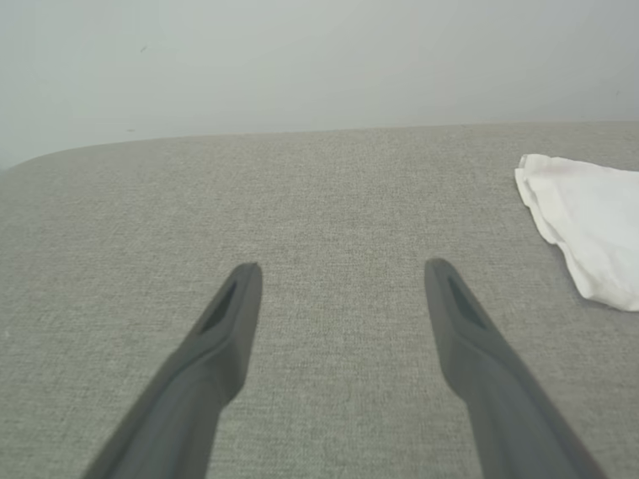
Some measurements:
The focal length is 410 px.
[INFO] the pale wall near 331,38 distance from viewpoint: 0.52 meters
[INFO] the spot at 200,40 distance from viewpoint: 0.54 meters
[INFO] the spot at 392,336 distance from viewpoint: 0.18 meters
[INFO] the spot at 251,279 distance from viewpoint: 0.10 meters
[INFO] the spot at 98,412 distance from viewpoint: 0.17 meters
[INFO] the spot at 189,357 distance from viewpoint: 0.08 meters
